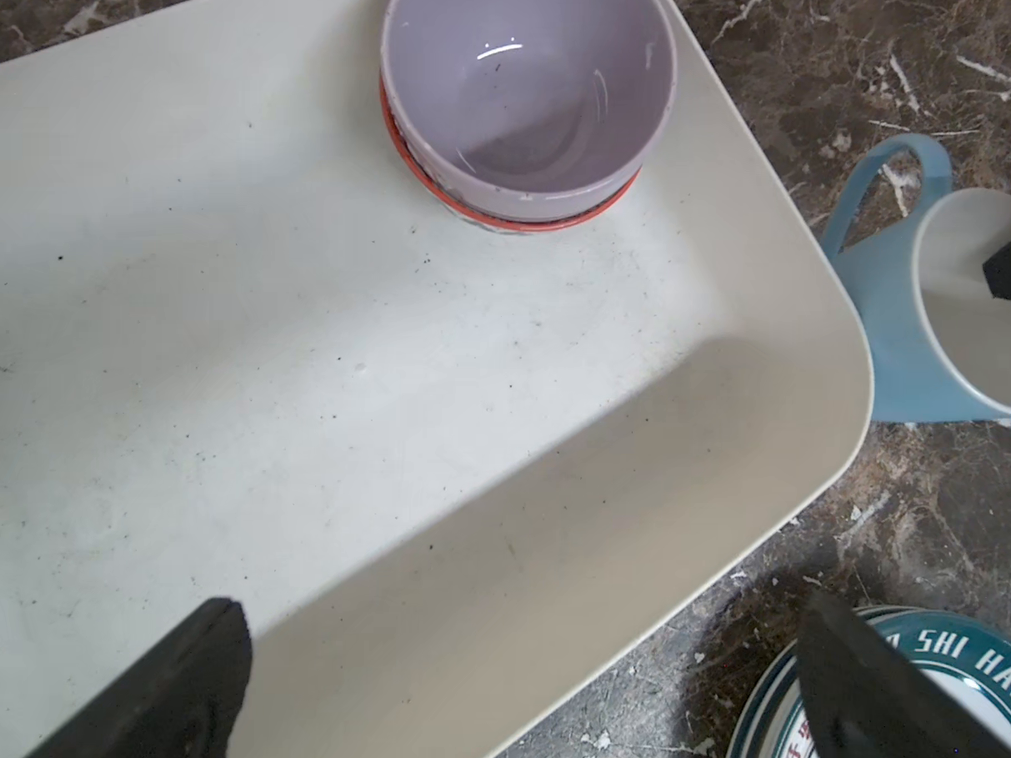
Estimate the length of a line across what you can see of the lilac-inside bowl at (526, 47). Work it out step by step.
Real size ≈ 11.2 cm
Opposite edges: (387, 7), (659, 132)
Apparent size = √((659 - 387)² + (132 - 7)²) = 299 px
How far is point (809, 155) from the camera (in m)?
0.338
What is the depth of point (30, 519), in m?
0.216
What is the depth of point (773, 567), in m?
0.277
